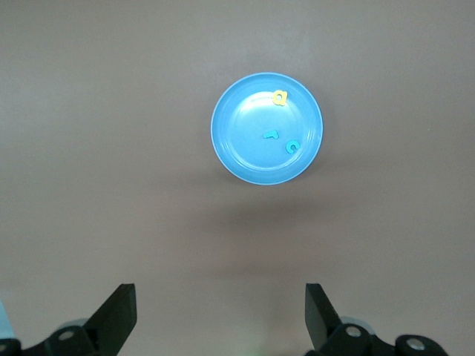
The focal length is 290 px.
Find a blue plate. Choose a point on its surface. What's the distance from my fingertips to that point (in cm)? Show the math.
Where the fingertips would meet: pixel (221, 289), depth ≈ 16.4 cm
Blue plate: pixel (245, 142), depth ≈ 53.6 cm
Forward = object depth − fingertip depth = 53.6 − 16.4 = 37.2 cm
Right of the fingertips ≈ 2.0 cm
Down from the fingertips ≈ -13.5 cm
Distance = √(forward² + right² + down²) = √(37.2² + 2.0² + (-13.5)²) = 39.6 cm
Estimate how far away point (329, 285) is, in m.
0.598
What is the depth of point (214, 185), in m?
0.568
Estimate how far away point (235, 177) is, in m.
0.559
